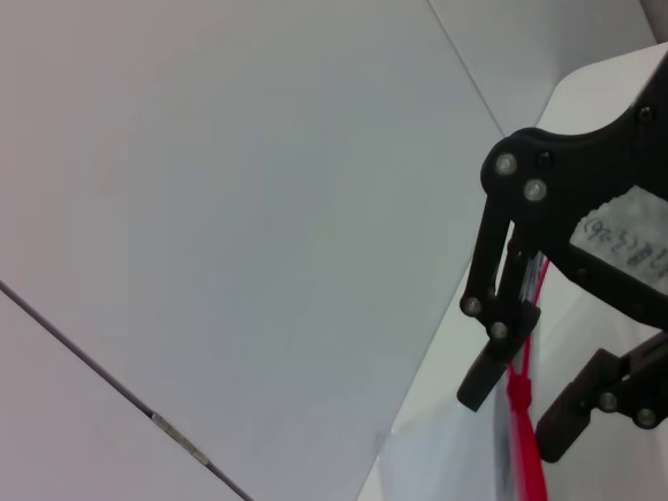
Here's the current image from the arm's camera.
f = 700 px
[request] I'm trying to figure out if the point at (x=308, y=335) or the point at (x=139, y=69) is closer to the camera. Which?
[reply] The point at (x=139, y=69) is closer.
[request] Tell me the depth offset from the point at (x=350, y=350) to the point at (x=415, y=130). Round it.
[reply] The point at (x=415, y=130) is 7 cm farther back.
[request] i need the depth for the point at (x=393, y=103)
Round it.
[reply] Maybe 53 cm.
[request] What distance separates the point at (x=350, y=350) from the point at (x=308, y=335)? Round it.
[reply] Roughly 4 cm in a straight line.
